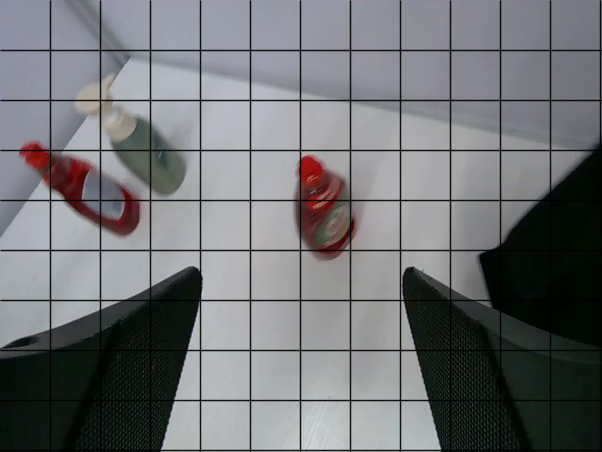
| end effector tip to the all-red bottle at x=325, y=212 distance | 10.9 inches |
